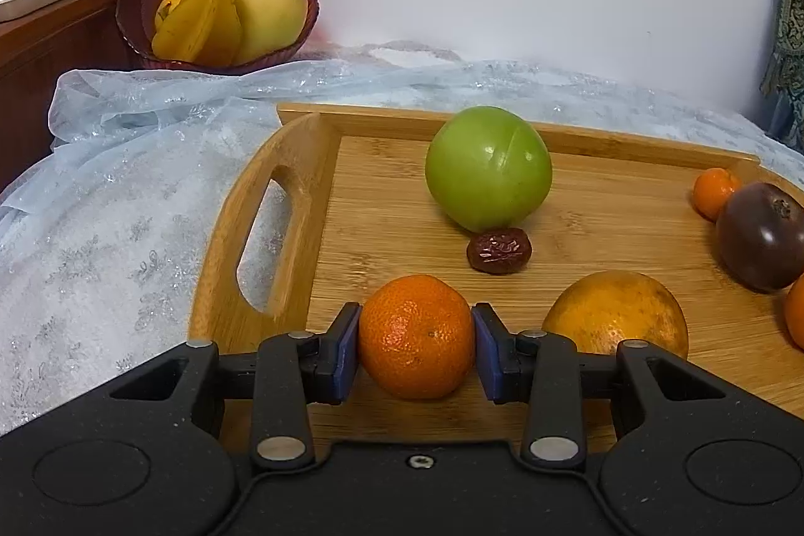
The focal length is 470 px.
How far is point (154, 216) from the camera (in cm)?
22.8
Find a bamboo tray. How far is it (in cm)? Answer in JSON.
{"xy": [361, 183], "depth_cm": 25.9}
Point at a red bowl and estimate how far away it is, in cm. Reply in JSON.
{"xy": [136, 14], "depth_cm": 38.9}
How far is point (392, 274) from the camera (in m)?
0.205
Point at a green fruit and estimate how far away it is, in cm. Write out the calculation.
Position in the image: (489, 175)
Endpoints: (447, 121), (527, 216)
Apparent span = sqrt((527 - 447)^2 + (216 - 121)^2) = 124 px
True span: about 5.7 cm
Depth = focal length * true span / apparent span = 470 * 5.7 / 124 = 21.6 cm
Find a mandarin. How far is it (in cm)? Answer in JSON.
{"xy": [417, 336], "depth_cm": 13.1}
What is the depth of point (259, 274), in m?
0.194
